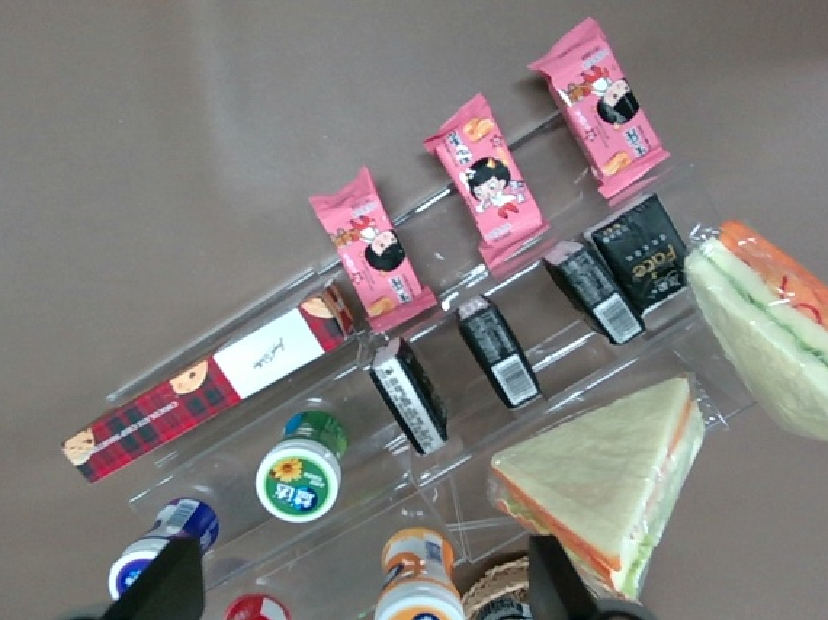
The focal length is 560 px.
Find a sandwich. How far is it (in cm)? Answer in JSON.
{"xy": [594, 482], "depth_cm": 32.1}
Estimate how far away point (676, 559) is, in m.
0.571
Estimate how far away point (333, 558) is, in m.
0.551
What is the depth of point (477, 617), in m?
0.530
